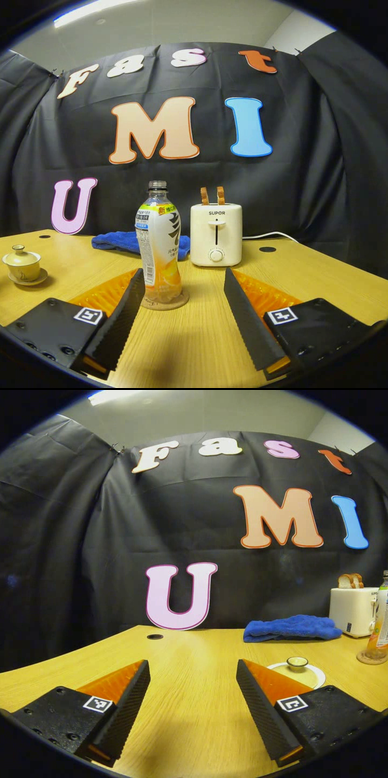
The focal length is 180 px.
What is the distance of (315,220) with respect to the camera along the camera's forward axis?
1.877 ft

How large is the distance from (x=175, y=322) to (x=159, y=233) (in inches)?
6.04

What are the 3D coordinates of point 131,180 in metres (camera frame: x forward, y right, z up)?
(0.699, -0.266, 0.065)

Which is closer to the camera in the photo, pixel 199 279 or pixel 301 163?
pixel 199 279

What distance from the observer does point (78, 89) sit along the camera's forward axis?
2.488ft

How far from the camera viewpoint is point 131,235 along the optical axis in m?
0.537

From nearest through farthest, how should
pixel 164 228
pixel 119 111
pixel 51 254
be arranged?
pixel 164 228 → pixel 51 254 → pixel 119 111

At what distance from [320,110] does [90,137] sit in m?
1.131

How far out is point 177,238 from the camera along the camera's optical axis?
0.757 ft

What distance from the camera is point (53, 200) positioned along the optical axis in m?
0.726

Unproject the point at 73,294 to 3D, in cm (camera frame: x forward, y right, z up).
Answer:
(20.7, -22.1, -20.9)

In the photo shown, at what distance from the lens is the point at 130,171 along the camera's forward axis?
70.0cm

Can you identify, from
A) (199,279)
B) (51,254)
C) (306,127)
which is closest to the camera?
(199,279)

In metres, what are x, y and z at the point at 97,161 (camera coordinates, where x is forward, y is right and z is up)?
(0.714, -0.455, 0.175)

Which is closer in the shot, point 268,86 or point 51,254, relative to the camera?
point 51,254

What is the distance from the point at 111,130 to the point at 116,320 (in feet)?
2.792

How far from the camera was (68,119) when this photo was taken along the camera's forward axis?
2.443 ft

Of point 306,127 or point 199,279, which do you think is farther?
point 306,127

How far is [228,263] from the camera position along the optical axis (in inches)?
14.88

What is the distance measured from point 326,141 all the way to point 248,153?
1.196 feet

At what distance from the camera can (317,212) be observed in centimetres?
56.7

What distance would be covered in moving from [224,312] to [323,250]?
1.964 feet

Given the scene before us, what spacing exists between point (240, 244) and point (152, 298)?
9.91 inches
